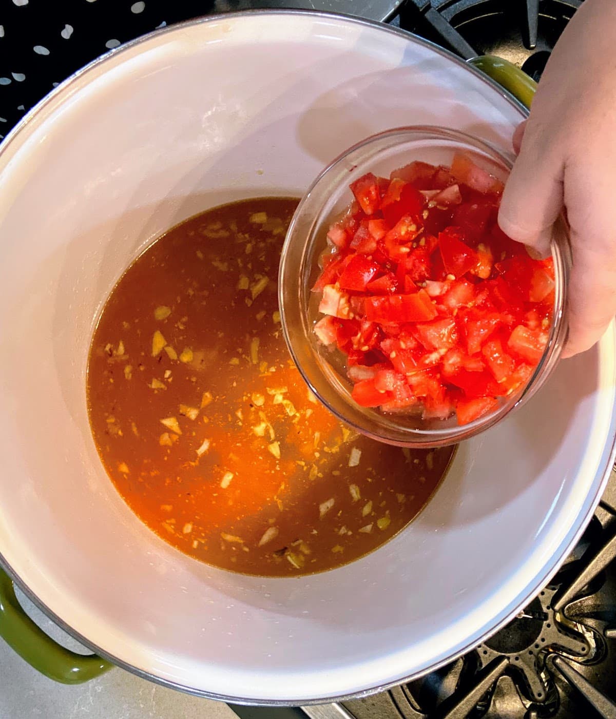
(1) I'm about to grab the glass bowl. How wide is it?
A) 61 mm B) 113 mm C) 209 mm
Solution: B
